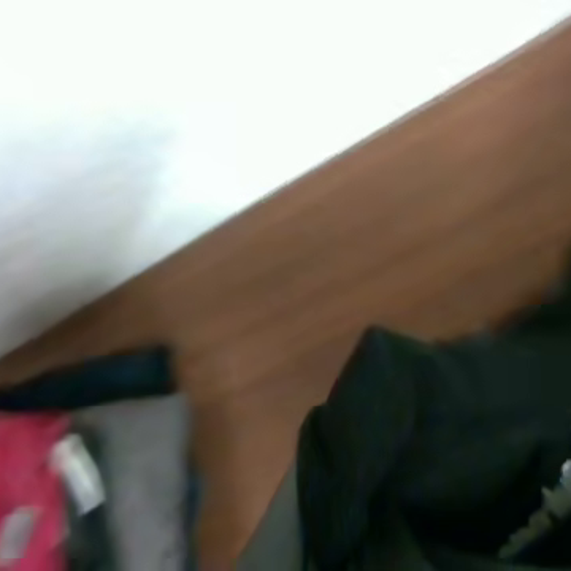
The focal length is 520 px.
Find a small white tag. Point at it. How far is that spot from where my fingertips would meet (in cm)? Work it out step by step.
Where the fingertips would meet: at (334, 468), depth ~ 9.5 cm
Small white tag: at (72, 459), depth ~ 38.5 cm
Ahead = object depth - fingertip depth = 38.5 - 9.5 = 29.0 cm
Right of the fingertips ~ -20.0 cm
Down from the fingertips ~ 9.6 cm
Straight-line distance = sqrt(ahead**2 + right**2 + down**2) = sqrt(29.0**2 + (-20.0)**2 + 9.6**2) = 36.5 cm
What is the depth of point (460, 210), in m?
0.393
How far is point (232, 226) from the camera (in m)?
0.478
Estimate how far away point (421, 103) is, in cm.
42.6
